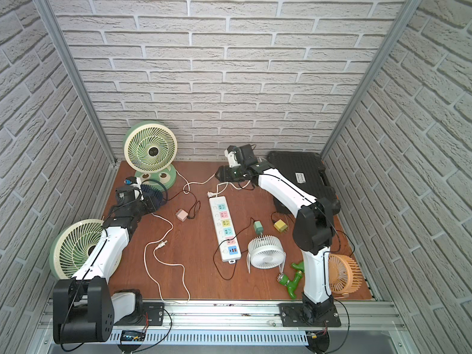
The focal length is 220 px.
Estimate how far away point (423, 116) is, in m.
0.669
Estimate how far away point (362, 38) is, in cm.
79.3
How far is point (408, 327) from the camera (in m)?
0.729
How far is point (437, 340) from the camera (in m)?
0.634
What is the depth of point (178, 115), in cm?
104.4
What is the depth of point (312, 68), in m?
0.874
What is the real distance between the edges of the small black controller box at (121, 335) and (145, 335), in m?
0.084
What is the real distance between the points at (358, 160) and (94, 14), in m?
1.172
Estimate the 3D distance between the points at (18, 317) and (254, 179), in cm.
83.9
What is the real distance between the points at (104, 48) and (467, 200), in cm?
121.7
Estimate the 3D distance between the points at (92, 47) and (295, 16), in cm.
74.1
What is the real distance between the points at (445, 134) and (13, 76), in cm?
122.1
